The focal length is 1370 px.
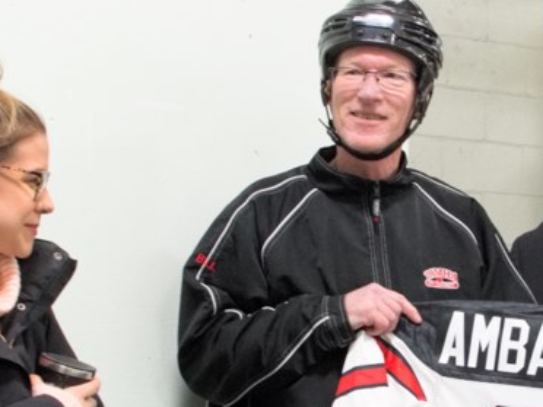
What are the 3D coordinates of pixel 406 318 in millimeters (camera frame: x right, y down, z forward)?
(227, 194, 2294)

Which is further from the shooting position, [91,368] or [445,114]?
[445,114]

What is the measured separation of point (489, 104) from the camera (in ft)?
19.6

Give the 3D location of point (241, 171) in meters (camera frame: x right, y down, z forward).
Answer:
(-0.06, -0.06, 2.75)

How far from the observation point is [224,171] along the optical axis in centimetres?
273

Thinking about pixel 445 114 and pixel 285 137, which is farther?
pixel 445 114

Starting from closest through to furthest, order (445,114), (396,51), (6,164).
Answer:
(6,164)
(396,51)
(445,114)

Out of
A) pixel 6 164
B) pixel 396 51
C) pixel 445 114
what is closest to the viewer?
pixel 6 164

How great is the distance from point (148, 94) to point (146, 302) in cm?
40

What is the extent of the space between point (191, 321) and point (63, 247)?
0.31 m

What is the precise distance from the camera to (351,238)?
2.45 metres

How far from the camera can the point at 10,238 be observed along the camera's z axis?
6.75 feet

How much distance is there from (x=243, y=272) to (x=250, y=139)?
434 millimetres

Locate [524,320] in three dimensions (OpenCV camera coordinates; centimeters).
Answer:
(42, 19, 225)

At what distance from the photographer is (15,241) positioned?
2.07 meters

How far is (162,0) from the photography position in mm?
2705

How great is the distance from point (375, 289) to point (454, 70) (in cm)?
375

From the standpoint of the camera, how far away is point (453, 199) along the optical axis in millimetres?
2577

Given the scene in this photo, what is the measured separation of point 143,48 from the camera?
2.67m

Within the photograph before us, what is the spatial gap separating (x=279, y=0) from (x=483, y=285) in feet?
2.42

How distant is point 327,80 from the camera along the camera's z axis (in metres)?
2.49

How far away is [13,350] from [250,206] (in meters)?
0.58

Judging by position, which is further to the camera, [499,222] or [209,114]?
[499,222]
